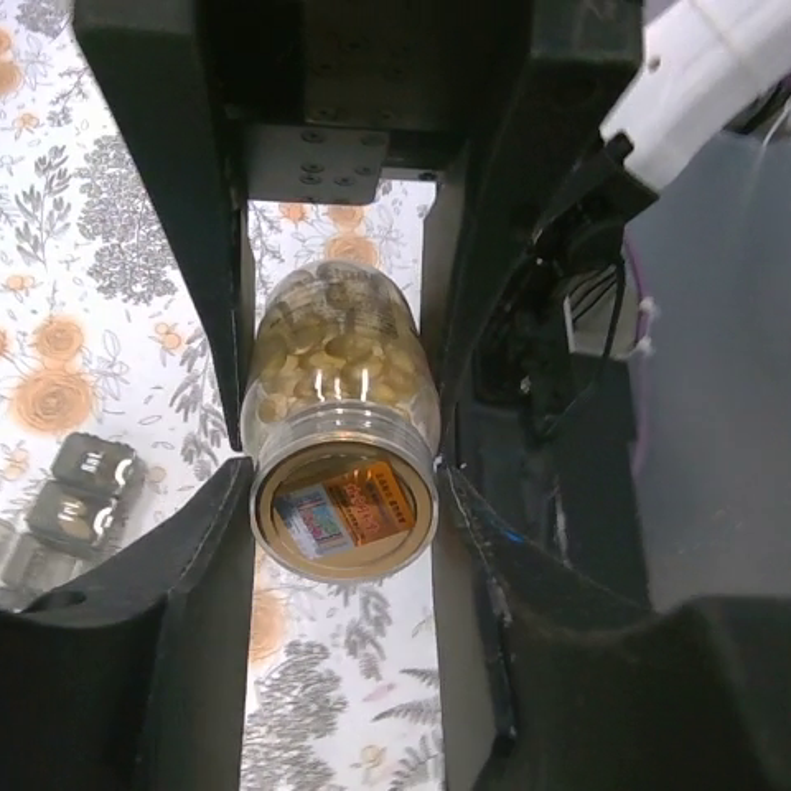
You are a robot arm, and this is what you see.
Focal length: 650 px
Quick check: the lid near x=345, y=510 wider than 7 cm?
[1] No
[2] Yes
[1] No
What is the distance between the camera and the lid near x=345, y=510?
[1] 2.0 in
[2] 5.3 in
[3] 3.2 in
[2] 5.3 in
